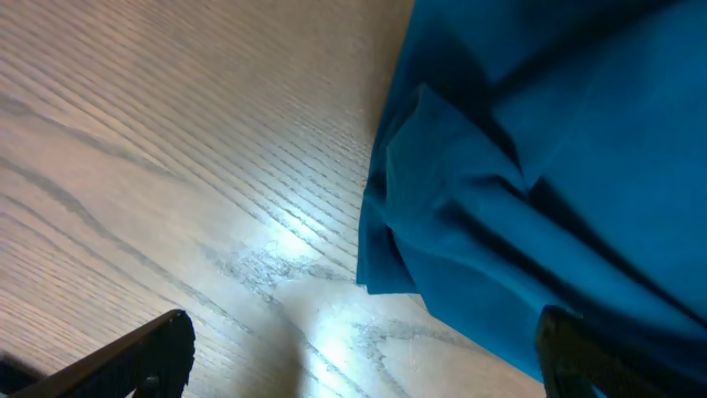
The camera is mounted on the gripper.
Input: How far is the point at column 548, row 281 from me, looking through this camera?
Output: 0.215 m
Input: How far is the worktop seen at column 166, row 166 from me, looking through this camera?
Output: 0.233 m
Input: How far is the point at column 556, row 188 from me, looking through this camera?
Output: 0.210 m
Input: How far is the point at column 221, row 111 from me, looking through this camera?
Output: 0.222 m
Input: How far is the point at column 128, row 153 from me, looking through this camera?
Output: 0.233 m
Input: How far is the point at column 260, row 160 from me, looking through this camera?
Output: 0.226 m
Input: For this photo, is the point at column 234, row 331 or the point at column 633, row 98 closer to the camera?
Output: The point at column 633, row 98
Input: Estimate the distance that separates the worktop seen at column 166, row 166 and the point at column 221, row 111.
Output: 0.053 m
